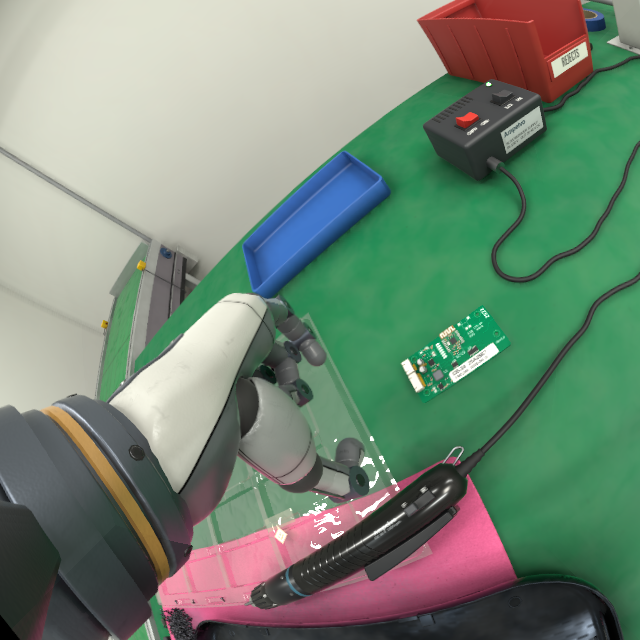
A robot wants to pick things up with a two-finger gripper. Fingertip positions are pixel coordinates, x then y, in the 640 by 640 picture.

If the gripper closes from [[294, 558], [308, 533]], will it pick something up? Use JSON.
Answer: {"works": false, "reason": "misses"}

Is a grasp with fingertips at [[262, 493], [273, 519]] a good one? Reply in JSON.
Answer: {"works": false, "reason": "misses"}

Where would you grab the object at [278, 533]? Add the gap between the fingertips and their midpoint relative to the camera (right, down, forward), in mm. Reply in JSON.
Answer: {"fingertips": [[274, 524], [298, 543]], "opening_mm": 37, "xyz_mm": [-35, 222, 260]}

